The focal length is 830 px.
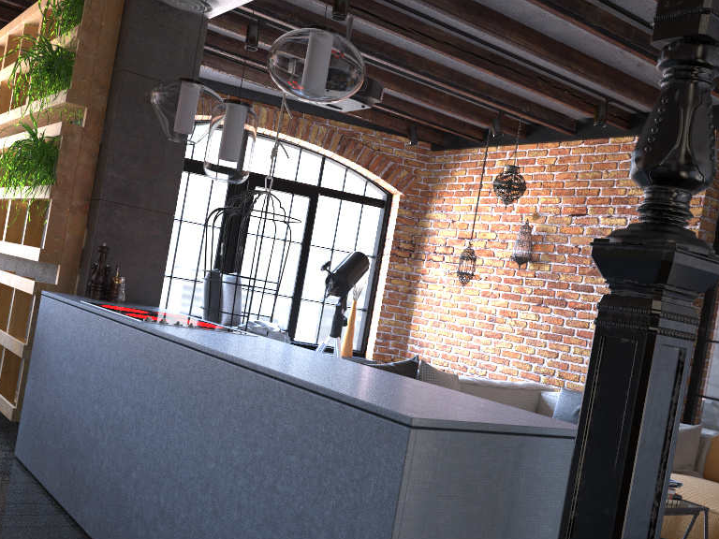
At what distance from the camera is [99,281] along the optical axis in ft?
13.5

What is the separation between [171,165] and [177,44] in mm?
632

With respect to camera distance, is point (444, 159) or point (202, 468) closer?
point (202, 468)

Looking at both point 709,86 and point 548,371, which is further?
point 548,371

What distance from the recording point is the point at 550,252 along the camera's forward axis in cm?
653

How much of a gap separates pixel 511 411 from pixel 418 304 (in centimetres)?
558

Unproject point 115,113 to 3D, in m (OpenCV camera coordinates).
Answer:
(-1.24, -0.79, 4.27)

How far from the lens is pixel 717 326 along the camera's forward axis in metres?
5.50

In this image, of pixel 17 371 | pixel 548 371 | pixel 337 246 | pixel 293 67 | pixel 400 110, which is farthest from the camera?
pixel 337 246

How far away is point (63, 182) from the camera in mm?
4290

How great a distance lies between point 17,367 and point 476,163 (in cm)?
431

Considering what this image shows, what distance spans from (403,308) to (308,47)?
203 inches

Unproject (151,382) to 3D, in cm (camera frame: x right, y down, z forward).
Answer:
(-71, 39, 283)

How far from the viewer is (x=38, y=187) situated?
4.46 metres

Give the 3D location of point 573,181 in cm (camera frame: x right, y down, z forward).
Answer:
(166, -68, 646)

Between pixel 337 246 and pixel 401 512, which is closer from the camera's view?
pixel 401 512

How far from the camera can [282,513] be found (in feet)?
6.67

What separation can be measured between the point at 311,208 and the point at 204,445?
219 inches

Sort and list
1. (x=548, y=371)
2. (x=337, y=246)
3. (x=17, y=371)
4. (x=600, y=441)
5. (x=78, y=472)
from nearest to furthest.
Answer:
1. (x=600, y=441)
2. (x=78, y=472)
3. (x=17, y=371)
4. (x=548, y=371)
5. (x=337, y=246)

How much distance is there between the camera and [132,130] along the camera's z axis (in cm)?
432

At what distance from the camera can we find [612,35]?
4326 mm

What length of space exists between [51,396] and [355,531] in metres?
2.39

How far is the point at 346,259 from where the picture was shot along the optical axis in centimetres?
695
